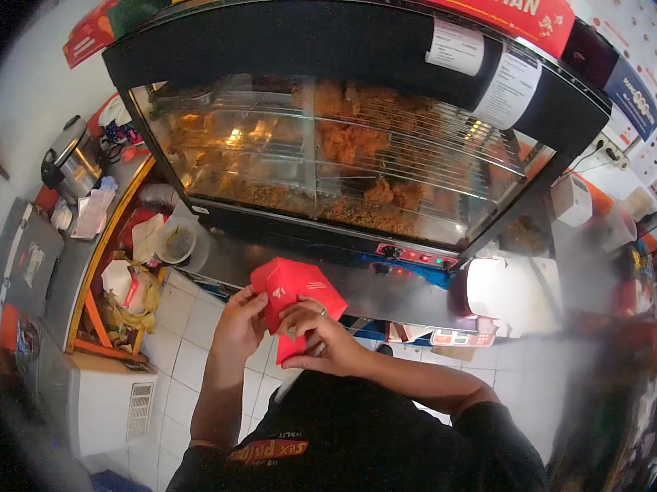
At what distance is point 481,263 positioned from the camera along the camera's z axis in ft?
2.247

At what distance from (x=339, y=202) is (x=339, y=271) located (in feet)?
0.821

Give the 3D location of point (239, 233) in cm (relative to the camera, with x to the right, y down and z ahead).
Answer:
(-29.4, -3.9, 80.0)

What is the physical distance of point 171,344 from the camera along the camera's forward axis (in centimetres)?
139.9

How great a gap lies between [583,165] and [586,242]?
0.406m

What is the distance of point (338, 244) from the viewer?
0.707 m

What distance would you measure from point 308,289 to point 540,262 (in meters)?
0.907

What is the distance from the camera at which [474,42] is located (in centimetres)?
16.3

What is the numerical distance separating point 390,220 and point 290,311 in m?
0.415

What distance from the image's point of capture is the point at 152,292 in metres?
1.225

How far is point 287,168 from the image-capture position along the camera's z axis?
647 mm

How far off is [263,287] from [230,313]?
68mm

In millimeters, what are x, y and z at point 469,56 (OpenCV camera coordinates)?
(139, -194, 173)

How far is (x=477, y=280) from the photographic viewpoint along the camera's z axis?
0.660 m

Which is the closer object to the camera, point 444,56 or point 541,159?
point 444,56

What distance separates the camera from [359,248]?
2.289ft

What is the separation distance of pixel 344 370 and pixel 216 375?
8.28 inches

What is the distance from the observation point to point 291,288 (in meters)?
0.381

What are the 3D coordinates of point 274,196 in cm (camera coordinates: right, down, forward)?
(-14.9, -13.4, 67.0)
